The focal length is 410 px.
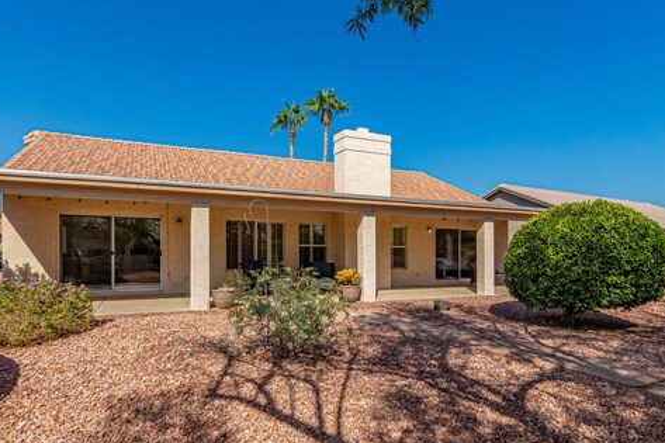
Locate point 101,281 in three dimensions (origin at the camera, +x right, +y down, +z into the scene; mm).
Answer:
(-6473, 1732, 11429)

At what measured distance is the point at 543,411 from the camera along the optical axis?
12.3 feet

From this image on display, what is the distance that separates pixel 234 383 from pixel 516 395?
119 inches

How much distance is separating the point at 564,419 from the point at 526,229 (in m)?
5.41

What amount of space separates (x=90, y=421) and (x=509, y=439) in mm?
3685

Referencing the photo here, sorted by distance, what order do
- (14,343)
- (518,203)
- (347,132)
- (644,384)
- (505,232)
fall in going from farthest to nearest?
(518,203) > (505,232) > (347,132) > (14,343) > (644,384)

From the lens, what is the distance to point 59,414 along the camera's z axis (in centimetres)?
375

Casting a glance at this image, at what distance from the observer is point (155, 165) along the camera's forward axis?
44.2ft

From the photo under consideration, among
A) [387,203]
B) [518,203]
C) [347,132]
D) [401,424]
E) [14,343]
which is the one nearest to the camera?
[401,424]

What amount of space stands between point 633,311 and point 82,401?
11500 millimetres

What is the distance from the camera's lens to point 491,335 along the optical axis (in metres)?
6.99

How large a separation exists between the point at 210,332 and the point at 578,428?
17.3 feet

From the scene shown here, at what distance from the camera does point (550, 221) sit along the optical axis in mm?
8030

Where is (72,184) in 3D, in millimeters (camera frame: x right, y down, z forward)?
(-5398, -729, 8616)

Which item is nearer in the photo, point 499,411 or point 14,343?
point 499,411

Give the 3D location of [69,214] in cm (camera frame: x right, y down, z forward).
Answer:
(-707, -15, 1111)

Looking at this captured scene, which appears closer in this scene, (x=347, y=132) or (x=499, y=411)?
(x=499, y=411)

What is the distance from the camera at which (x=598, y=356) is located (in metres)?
5.76

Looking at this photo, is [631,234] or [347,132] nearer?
[631,234]

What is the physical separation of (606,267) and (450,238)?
8244 millimetres

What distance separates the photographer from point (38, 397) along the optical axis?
13.5 ft

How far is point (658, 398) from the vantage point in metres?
4.12

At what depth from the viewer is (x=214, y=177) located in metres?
13.3
